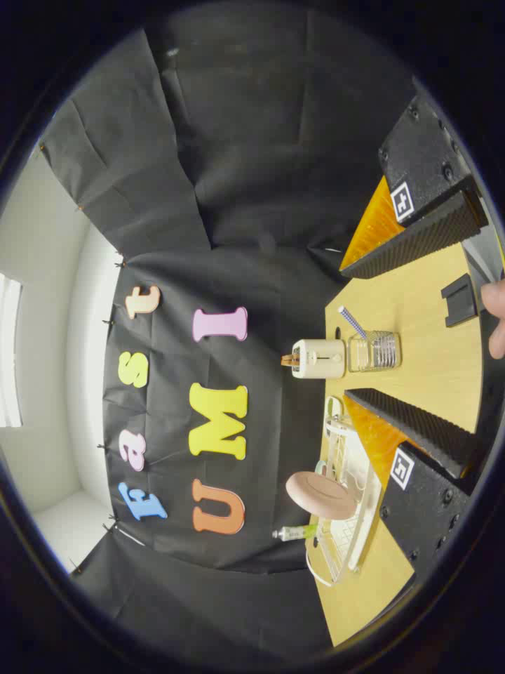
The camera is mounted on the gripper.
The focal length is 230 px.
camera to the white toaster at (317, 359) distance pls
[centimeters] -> In camera coordinates, the white toaster at (317, 359) has a depth of 64.5 cm.
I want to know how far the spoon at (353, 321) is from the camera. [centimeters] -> The distance from the camera to the spoon at (353, 321) is 37.5 cm.
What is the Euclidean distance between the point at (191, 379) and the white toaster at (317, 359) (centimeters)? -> Measured in 3D, the distance from the point at (191, 379) to the white toaster at (317, 359) is 71.8 cm.
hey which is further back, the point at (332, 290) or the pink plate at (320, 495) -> Between the point at (332, 290) and the pink plate at (320, 495), the more distant from the lens is the point at (332, 290).
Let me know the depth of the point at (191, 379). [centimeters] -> Relative to the camera, the point at (191, 379) sits at a depth of 106.6 cm.
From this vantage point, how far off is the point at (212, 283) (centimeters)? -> From the lens, the point at (212, 283) is about 114.7 cm away.
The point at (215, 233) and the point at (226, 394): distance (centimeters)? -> distance from the point at (215, 233) to the point at (226, 394) is roughly 77.9 cm
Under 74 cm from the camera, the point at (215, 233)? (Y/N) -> N
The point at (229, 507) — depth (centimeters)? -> Along the camera's viewing axis, the point at (229, 507) is 88.4 cm out.
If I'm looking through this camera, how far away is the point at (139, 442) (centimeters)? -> The z-distance from the camera to the point at (139, 442) is 100.7 cm.
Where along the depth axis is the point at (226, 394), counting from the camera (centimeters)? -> The camera sees the point at (226, 394) at a depth of 102.7 cm.
